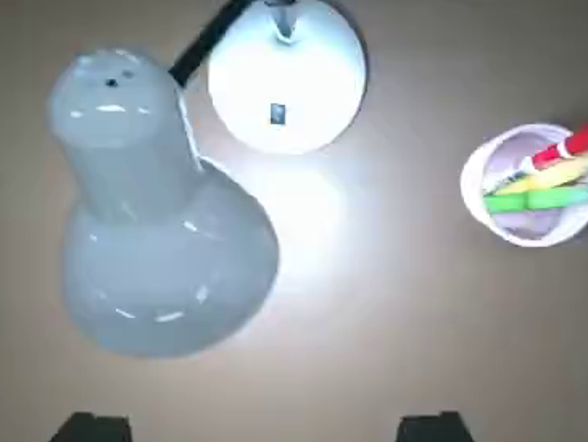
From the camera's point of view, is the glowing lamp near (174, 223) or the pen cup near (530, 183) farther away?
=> The pen cup
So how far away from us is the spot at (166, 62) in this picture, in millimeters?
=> Roughly 571 mm
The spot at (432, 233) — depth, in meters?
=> Roughly 0.553 m
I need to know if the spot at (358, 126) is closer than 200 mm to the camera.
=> No
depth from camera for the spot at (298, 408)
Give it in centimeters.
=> Roughly 57.8 cm
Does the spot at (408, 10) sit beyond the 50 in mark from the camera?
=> No
